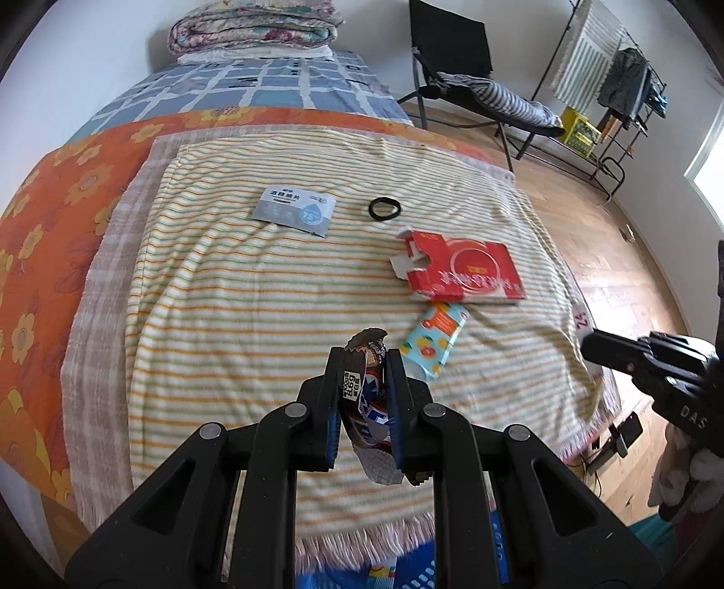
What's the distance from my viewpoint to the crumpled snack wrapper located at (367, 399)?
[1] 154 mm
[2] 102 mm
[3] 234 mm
2
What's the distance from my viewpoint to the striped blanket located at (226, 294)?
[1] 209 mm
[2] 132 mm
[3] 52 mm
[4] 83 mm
1
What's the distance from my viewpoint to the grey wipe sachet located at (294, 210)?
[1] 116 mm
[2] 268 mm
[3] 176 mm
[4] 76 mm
2
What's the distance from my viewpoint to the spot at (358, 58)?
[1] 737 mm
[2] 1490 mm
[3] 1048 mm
3
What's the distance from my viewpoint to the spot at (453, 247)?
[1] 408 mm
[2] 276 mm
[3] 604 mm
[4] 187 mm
2
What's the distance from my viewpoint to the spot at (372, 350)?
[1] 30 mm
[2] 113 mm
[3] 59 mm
2
